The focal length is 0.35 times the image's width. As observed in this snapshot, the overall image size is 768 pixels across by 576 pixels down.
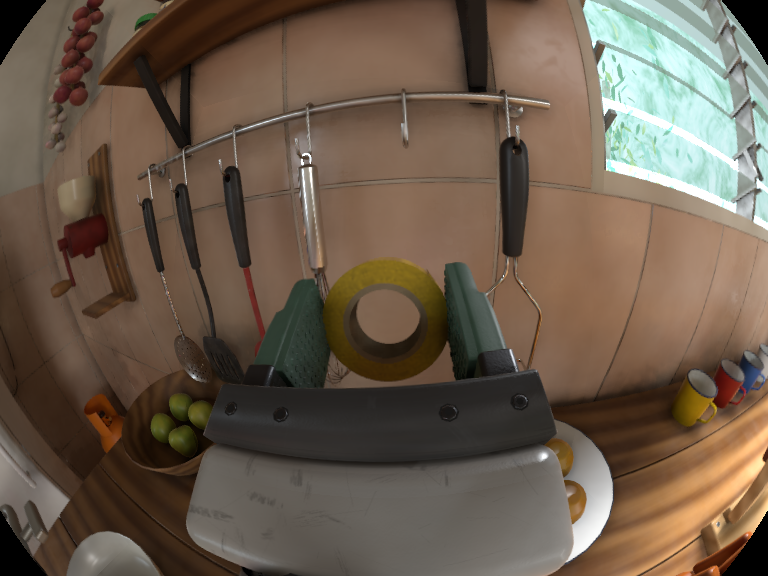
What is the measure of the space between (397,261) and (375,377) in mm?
60

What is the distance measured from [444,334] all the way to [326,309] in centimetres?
5.8

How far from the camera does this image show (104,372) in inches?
31.95

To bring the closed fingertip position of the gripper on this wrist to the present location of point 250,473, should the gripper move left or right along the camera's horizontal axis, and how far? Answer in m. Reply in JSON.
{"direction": "left", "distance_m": 0.032}

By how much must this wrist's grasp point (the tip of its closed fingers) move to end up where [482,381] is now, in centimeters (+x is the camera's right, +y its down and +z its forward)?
(2.5, 1.7, -7.0)

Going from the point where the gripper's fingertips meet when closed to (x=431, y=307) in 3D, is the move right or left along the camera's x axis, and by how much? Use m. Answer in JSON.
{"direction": "right", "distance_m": 0.022}

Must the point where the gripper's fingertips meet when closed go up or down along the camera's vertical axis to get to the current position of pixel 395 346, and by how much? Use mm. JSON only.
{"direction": "down", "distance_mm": 25}

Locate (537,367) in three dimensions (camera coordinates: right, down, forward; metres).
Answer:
(0.238, 0.123, 0.356)

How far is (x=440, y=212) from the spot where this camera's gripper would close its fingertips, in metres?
0.20

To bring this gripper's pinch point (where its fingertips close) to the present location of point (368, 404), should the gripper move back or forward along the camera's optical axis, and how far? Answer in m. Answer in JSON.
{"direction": "back", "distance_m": 0.069}

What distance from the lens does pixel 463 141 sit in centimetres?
25.6

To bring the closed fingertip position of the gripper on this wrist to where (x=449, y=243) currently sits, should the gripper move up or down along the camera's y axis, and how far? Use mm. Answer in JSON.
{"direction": "up", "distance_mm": 59}

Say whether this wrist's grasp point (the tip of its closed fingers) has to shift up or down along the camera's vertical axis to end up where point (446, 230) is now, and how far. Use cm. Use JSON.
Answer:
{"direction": "up", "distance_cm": 7.3}

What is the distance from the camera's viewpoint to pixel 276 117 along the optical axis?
237 mm

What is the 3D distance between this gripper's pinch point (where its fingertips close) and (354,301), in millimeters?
15

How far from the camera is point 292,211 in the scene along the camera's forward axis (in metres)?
0.32

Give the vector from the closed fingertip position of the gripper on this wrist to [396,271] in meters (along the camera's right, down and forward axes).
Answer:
(0.006, -0.014, -0.010)

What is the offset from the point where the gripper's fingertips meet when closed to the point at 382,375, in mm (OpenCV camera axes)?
(-1, 38, 0)

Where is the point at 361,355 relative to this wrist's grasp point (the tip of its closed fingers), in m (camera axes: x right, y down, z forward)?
(-0.011, 0.027, -0.001)
